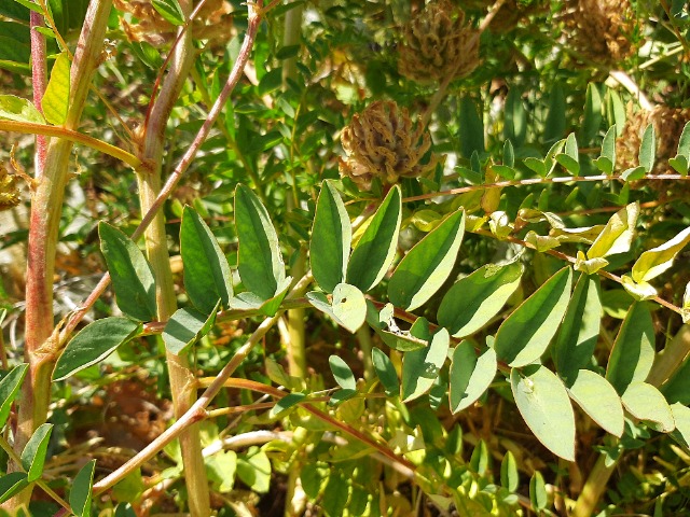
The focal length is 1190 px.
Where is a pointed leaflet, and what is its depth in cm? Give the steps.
Position in the image: (257, 246)
Edges: (244, 185), (267, 298)
Size in the image = sqrt((267 - 244)^2 + (298 - 185)^2) = 115 px
Real size ≈ 3.6 cm
Depth = focal length * real size / size in the image = 1190 * 3.6 / 115 = 37.3 cm
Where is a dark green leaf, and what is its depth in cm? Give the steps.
Position in the image: (330, 239)
Edges: (329, 292), (331, 183)
Size in the image = sqrt((331 - 329)^2 + (292 - 183)^2) = 109 px
Real size ≈ 3.3 cm
Depth = focal length * real size / size in the image = 1190 * 3.3 / 109 = 36.0 cm
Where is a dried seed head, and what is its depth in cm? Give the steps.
Position in the image: (384, 145)
Edges: (343, 147), (430, 144)
Size in the image = sqrt((430 - 343)^2 + (147 - 144)^2) = 87 px
Real size ≈ 3.1 cm
Depth = focal length * real size / size in the image = 1190 * 3.1 / 87 = 42.4 cm
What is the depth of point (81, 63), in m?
0.382
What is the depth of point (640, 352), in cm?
38.4
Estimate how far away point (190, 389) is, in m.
0.413
